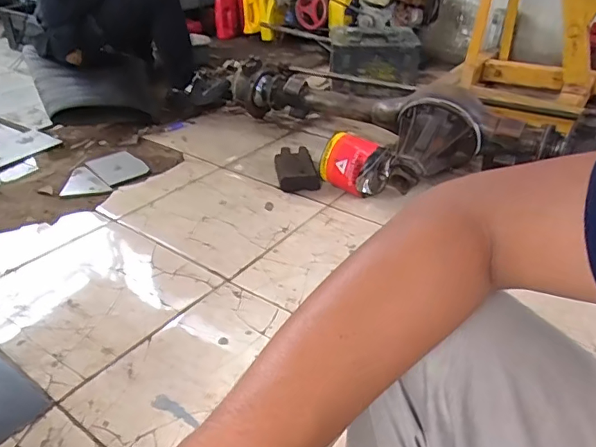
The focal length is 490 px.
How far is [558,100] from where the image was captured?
161.2cm

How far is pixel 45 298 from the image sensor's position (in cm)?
101.8

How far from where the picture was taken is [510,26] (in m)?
2.217

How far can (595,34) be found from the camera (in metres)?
1.986

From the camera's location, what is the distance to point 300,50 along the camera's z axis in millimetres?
2650

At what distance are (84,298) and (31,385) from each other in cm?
22.6

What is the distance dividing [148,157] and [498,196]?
1.460 metres

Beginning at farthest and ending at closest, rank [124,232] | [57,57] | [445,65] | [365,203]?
[445,65]
[57,57]
[365,203]
[124,232]

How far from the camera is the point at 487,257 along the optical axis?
0.847ft

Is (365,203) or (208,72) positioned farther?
(208,72)

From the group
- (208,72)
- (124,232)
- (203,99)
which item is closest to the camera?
(124,232)

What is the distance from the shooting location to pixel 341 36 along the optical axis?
7.039 ft

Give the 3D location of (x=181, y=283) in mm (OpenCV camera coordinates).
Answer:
(-256, 132, 1072)

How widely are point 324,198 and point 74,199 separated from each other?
70.3 cm

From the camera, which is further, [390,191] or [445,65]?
[445,65]

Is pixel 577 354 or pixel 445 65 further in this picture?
pixel 445 65

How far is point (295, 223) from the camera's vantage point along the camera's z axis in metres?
1.299

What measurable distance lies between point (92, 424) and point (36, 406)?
10.7 cm

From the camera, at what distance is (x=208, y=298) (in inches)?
40.82

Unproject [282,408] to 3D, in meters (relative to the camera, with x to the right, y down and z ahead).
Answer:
(-0.007, 0.083, 0.218)

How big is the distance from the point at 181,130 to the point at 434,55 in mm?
1571

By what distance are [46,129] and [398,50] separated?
1.419 metres

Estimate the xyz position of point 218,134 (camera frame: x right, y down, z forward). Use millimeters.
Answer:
(-296, -329, 1808)
